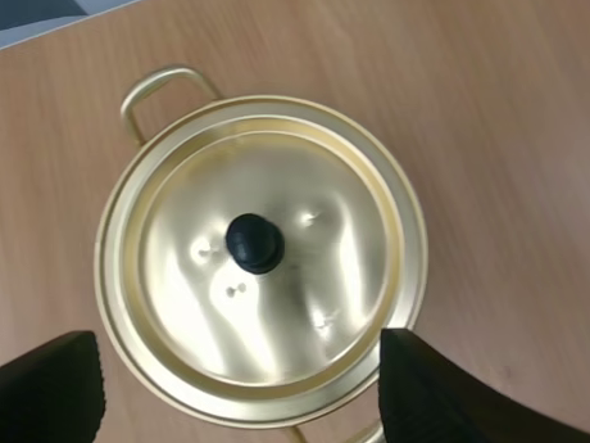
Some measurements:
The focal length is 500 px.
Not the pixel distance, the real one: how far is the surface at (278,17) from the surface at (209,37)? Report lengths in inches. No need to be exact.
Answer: 2 inches.
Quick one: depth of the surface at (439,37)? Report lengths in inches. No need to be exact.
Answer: 13 inches.
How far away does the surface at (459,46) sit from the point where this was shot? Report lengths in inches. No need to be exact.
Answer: 13 inches.
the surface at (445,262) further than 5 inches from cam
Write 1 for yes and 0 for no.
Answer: 1
